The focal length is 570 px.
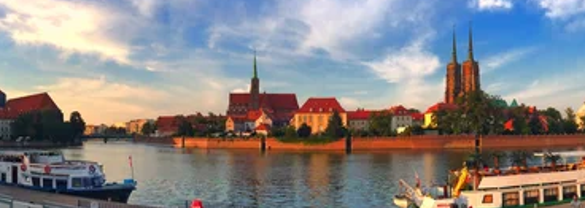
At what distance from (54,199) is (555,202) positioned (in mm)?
29880

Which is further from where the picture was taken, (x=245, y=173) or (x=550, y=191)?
(x=245, y=173)

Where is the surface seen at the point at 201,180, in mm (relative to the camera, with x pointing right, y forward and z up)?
(-10494, 67634, -8798)

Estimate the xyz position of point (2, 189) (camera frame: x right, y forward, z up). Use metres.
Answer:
(-20.96, 43.33, -6.19)

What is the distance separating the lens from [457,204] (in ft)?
88.6

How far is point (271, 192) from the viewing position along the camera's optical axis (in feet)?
180

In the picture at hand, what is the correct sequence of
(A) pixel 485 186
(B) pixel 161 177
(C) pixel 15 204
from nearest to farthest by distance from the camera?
1. (C) pixel 15 204
2. (A) pixel 485 186
3. (B) pixel 161 177

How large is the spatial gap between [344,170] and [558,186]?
145ft

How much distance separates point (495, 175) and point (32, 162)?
3697 centimetres

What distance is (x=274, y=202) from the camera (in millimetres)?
48350

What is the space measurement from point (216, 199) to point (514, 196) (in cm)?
2720

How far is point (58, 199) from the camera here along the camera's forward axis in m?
35.0

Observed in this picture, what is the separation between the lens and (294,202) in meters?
47.7

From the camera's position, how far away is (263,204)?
47466 millimetres

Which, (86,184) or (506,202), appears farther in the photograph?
(86,184)

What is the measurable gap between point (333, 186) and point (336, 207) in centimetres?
1422

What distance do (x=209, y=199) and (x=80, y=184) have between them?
429 inches

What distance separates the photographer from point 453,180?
114 feet

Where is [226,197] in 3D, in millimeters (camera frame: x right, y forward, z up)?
(-5854, 52339, -8392)

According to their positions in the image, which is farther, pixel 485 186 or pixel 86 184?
pixel 86 184

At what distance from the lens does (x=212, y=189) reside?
192ft

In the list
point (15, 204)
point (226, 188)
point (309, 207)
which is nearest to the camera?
point (15, 204)

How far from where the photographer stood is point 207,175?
73985 mm
